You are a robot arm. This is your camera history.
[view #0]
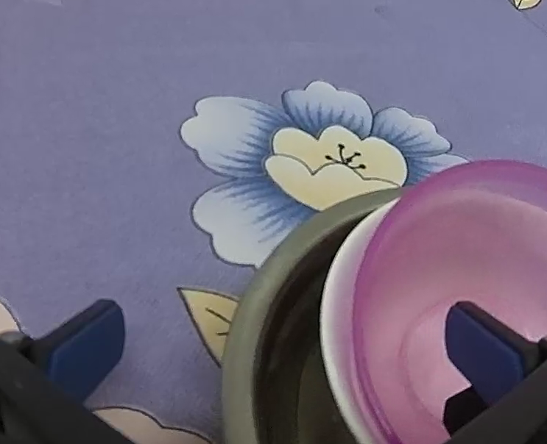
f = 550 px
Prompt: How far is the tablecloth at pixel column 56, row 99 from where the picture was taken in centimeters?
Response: Roughly 24.6 centimeters.

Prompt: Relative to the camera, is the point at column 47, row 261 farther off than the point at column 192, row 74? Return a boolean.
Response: False

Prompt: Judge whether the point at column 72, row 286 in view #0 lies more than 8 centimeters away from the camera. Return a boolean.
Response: True

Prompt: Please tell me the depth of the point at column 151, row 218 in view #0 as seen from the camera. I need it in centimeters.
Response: Roughly 21.0 centimeters.

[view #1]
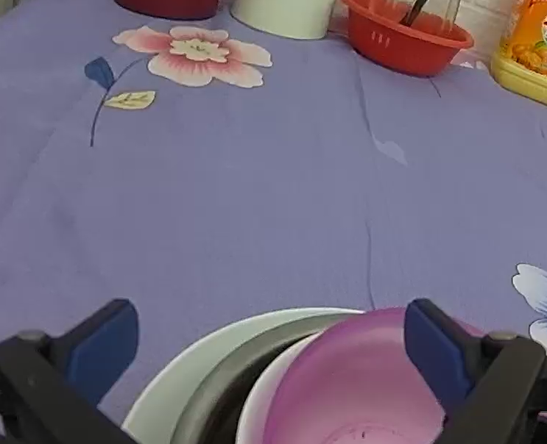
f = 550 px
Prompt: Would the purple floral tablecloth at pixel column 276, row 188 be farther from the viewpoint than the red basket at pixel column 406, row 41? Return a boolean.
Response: False

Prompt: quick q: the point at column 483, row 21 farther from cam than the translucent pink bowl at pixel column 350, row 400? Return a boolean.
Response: True

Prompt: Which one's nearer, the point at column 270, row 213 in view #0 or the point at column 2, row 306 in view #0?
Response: The point at column 2, row 306 in view #0.

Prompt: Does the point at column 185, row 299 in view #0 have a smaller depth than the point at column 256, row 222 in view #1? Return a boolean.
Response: True

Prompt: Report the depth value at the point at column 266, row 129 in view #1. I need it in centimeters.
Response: Roughly 44.3 centimeters.

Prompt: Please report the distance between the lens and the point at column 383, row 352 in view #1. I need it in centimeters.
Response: Roughly 17.8 centimeters.

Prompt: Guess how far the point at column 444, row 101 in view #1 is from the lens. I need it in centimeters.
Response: Roughly 61.7 centimeters.

